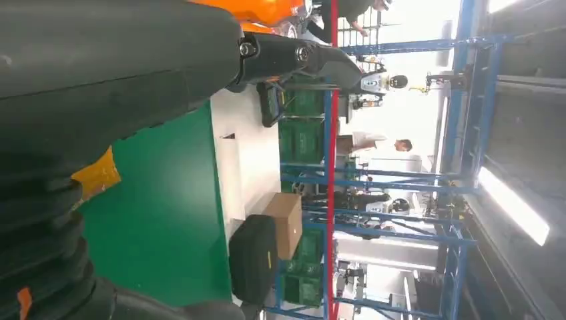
Operator: Looking at this photo, what's the depth of the point at <261, 15>? Answer in meters. Just the number.
Robot: 0.558
